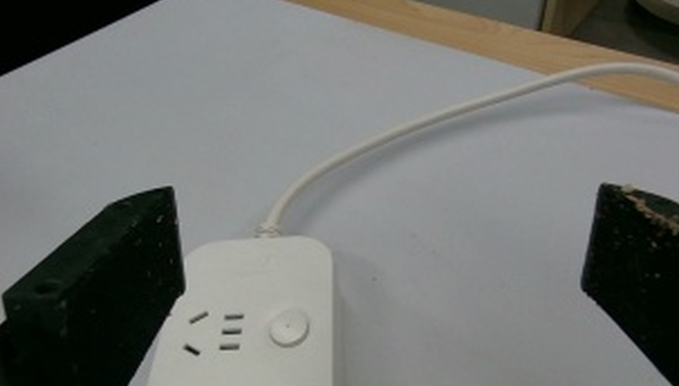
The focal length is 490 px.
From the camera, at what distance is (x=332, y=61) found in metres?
0.372

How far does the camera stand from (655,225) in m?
0.084

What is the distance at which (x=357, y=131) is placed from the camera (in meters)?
0.306

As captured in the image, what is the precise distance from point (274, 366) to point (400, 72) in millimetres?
245

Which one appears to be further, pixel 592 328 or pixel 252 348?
pixel 592 328

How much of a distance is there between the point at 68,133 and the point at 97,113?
0.026 metres

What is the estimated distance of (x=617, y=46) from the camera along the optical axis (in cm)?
147.6

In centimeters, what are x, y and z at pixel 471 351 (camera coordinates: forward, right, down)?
(19.6, 5.4, 6.4)

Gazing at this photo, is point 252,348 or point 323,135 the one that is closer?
point 252,348

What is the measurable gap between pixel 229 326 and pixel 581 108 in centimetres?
24.9

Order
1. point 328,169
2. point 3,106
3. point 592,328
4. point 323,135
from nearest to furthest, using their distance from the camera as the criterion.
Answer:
point 592,328 → point 328,169 → point 323,135 → point 3,106

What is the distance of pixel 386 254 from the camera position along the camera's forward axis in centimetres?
23.5

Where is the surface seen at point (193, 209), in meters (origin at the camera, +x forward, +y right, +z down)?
(0.268, -0.080, 0.009)

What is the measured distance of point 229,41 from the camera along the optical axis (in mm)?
411

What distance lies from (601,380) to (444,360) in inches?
2.32

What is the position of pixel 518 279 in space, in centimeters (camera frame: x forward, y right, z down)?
(21.8, 8.1, 3.9)

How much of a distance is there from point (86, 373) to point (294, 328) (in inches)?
4.32

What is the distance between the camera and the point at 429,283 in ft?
0.724

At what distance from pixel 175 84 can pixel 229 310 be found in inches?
9.35

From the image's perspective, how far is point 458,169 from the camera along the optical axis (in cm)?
27.3

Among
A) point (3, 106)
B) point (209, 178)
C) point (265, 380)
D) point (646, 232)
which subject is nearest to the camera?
point (646, 232)

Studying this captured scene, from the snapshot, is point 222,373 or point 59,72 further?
point 59,72

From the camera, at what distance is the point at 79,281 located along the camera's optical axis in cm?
6.9
